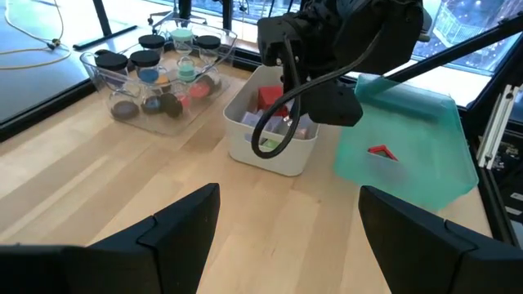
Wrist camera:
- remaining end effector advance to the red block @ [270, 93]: 383mm
